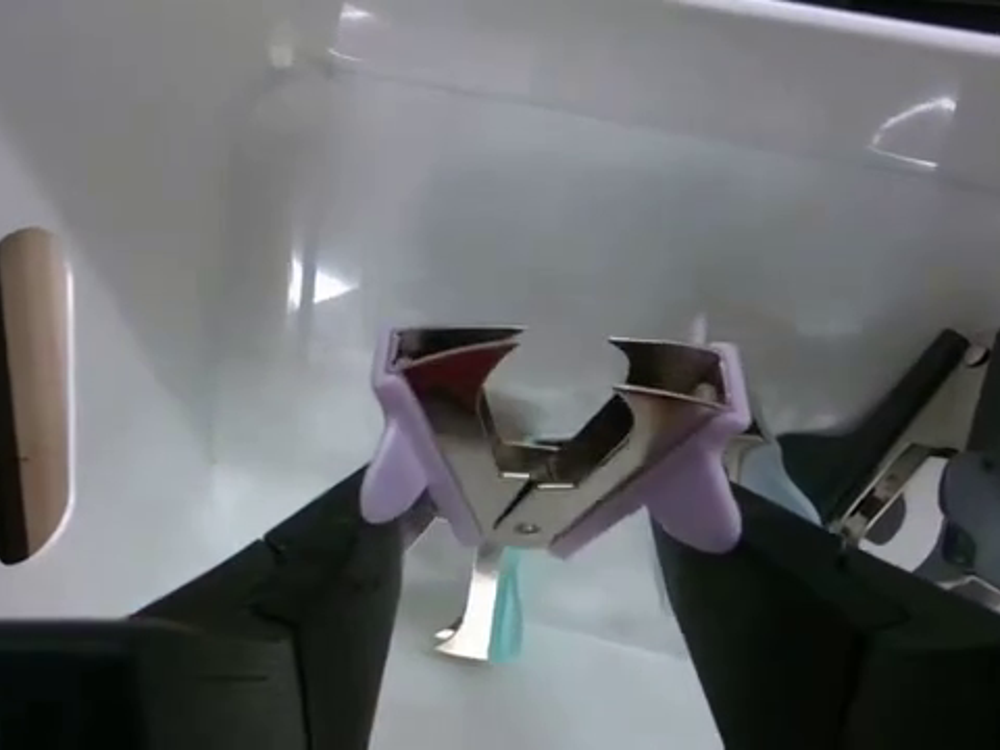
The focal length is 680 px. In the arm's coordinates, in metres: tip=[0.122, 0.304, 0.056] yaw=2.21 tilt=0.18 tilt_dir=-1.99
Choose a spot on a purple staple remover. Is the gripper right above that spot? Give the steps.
Purple staple remover: at (526, 492)
Spot straight below the gripper: (530, 500)
Error right in the image ~ -0.001 m
Error up in the image ~ 0.011 m
Image right, in the arm's axes = (cos(yaw), sin(yaw)) = (cos(2.21), sin(2.21)) = (-0.597, 0.803)
Image up, in the arm's axes = (-sin(yaw), cos(yaw)) = (-0.803, -0.597)
Move = error right * image right + error up * image up = -0.001 * (-0.597, 0.803) + 0.011 * (-0.803, -0.597) = (-0.008, -0.007) m
Goal = tip + move = (0.122, 0.304) + (-0.008, -0.007) = (0.114, 0.297) m
Distance to move = sqrt((-0.008)**2 + (-0.007)**2) = 0.011 m
Lined up (within 0.02 m)? 0.011 < 0.02, so yes
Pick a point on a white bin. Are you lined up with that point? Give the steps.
White bin: at (311, 169)
Spot straight below the gripper: (530, 500)
Error right in the image ~ -0.051 m
Error up in the image ~ 0.058 m
Image right, in the arm's axes = (cos(yaw), sin(yaw)) = (cos(2.21), sin(2.21)) = (-0.597, 0.803)
Image up, in the arm's axes = (-sin(yaw), cos(yaw)) = (-0.803, -0.597)
Move = error right * image right + error up * image up = -0.051 * (-0.597, 0.803) + 0.058 * (-0.803, -0.597) = (-0.016, -0.076) m
Goal = tip + move = (0.122, 0.304) + (-0.016, -0.076) = (0.106, 0.228) m
Distance to move = sqrt((-0.016)**2 + (-0.076)**2) = 0.078 m
Lined up (within 0.02 m)? 0.078 >= 0.02, so no
